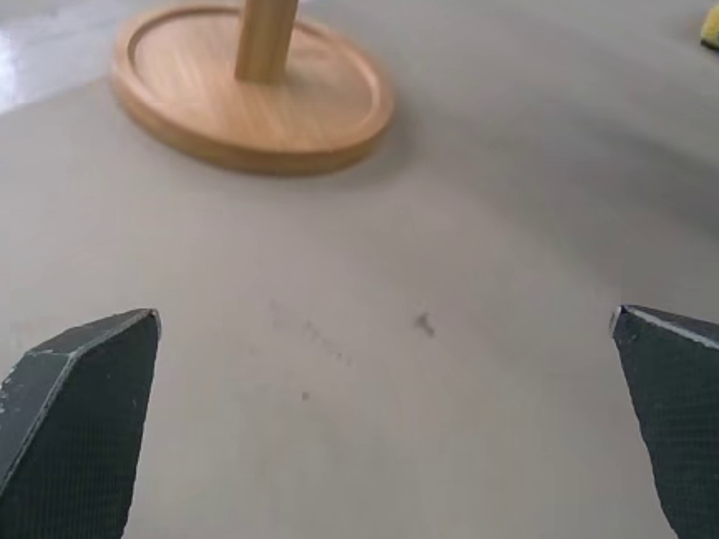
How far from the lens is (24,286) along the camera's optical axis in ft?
0.59

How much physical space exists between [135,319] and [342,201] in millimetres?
165

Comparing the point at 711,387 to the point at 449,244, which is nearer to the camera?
the point at 711,387

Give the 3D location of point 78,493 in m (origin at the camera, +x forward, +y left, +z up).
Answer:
(0.068, 0.030, -0.024)

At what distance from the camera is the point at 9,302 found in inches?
6.93

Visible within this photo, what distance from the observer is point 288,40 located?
26.7 centimetres

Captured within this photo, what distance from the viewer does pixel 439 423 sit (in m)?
0.19

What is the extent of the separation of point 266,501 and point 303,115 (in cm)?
16.2

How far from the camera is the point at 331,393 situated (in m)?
0.19

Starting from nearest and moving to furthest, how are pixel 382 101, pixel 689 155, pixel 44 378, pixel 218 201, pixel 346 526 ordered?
pixel 44 378
pixel 346 526
pixel 218 201
pixel 382 101
pixel 689 155

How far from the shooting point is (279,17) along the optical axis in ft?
0.84

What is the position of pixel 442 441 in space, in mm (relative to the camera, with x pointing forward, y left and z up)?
(185, -23, -49)

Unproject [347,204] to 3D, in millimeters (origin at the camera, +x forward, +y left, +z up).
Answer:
(251, 5, 24)

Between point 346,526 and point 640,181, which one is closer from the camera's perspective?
point 346,526

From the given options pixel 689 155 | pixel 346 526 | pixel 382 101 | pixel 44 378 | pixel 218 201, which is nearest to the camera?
pixel 44 378

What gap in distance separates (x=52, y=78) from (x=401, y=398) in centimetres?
18.8

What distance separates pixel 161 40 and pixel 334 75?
0.08m

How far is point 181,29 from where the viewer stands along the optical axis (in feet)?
0.98

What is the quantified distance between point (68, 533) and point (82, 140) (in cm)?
19.8

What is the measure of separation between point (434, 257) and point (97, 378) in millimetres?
178

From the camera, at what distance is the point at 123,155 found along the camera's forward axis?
0.24 metres

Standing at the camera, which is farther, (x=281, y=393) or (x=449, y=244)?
(x=449, y=244)

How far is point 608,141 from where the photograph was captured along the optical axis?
1.125 feet
